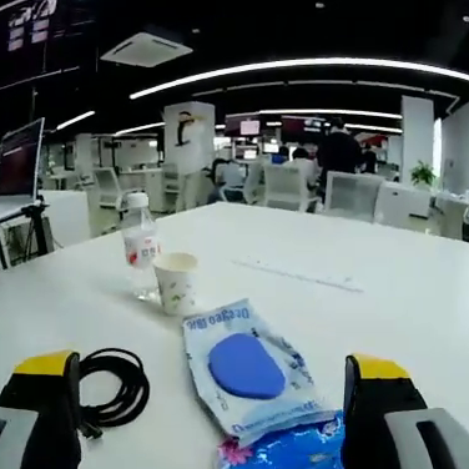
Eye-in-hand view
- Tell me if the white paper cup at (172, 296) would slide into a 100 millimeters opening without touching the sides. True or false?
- true
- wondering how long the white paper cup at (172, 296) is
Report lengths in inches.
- approximately 3.9 inches
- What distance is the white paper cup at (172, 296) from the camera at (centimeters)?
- approximately 38.1 centimeters
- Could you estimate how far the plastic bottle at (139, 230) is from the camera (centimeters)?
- approximately 40.7 centimeters
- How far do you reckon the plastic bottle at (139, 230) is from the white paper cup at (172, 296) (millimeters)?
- approximately 117 millimeters
